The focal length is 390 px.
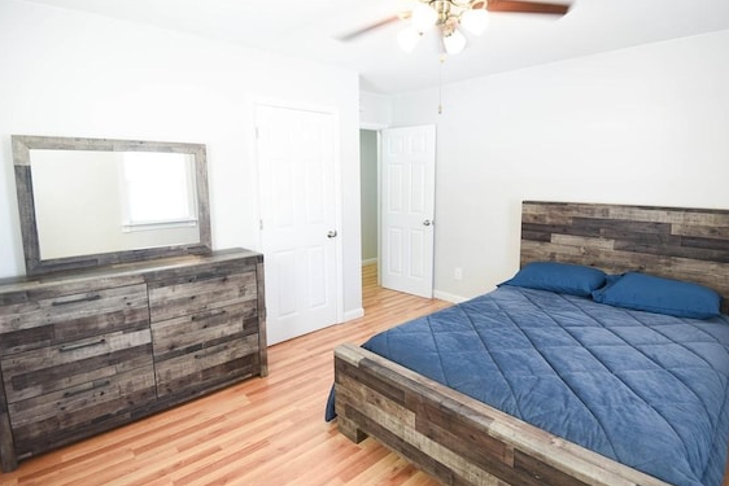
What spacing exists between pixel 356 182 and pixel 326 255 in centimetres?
78

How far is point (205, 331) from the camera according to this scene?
2574mm

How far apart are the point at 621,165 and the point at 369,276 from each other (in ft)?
11.1

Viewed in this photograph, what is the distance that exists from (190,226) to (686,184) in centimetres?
360

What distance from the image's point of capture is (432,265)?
4480 millimetres

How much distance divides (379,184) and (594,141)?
8.07 ft

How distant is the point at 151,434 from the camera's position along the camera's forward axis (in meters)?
2.29

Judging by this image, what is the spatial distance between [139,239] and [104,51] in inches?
46.2

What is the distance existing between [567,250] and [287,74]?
9.14ft

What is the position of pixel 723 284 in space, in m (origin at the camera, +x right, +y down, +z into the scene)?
(2.45, 0.28, 2.58)

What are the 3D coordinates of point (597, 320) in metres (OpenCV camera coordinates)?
(1.43, 0.47, 2.35)

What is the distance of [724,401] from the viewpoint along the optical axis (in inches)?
65.0

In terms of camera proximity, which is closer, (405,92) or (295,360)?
(295,360)

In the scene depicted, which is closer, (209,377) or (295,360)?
(209,377)

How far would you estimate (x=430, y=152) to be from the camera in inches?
169

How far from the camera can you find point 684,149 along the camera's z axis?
8.91ft

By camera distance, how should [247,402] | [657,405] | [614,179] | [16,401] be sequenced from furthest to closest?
[614,179]
[247,402]
[16,401]
[657,405]

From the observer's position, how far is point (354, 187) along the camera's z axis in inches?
149

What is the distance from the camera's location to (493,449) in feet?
5.00

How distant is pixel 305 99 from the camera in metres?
3.30

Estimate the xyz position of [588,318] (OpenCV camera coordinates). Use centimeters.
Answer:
(139, 46, 238)

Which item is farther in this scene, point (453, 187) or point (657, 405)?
point (453, 187)

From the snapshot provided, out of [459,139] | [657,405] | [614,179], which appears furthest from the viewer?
[459,139]
